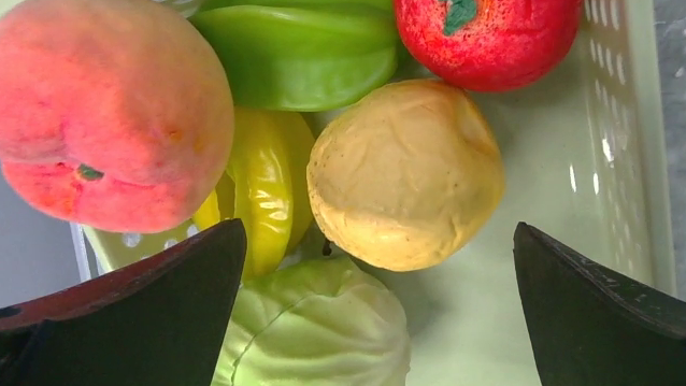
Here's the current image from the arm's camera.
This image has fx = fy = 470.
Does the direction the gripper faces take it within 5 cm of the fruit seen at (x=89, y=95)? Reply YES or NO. NO
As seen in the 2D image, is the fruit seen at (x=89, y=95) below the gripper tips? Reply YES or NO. NO
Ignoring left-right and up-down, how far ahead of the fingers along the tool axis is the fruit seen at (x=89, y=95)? ~14 mm
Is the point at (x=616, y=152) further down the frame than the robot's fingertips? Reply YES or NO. NO
